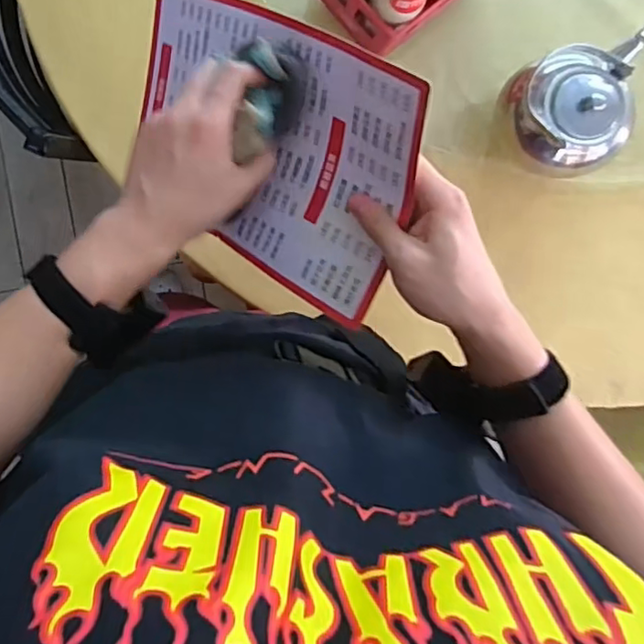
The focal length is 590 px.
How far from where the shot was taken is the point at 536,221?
0.83 metres

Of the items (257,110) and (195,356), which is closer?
(257,110)

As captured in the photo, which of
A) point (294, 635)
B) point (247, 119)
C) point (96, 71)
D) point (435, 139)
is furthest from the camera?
point (435, 139)

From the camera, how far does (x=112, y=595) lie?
0.730ft

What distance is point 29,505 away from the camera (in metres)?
0.25

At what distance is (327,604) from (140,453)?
4.62 inches

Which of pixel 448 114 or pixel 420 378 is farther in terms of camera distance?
pixel 448 114

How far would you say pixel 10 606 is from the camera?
21.3 cm

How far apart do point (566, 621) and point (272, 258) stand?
298 millimetres

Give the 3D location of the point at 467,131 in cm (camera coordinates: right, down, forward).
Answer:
(19.1, -26.0, 80.1)

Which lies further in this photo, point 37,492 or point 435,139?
point 435,139

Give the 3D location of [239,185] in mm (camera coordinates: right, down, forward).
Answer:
(-60, -101, 415)

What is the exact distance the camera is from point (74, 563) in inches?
9.10

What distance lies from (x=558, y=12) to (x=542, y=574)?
753 mm

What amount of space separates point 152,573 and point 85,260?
0.732 ft

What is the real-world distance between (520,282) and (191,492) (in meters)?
0.67

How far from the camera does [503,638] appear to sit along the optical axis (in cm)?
25.6

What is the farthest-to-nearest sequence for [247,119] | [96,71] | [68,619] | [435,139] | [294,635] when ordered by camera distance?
1. [435,139]
2. [96,71]
3. [247,119]
4. [294,635]
5. [68,619]

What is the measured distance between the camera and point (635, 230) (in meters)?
0.83

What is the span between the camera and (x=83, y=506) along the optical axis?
0.839ft

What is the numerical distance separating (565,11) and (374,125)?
56.6cm

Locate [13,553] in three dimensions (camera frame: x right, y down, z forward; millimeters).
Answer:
(-121, 89, 232)

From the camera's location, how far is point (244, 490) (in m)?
0.30
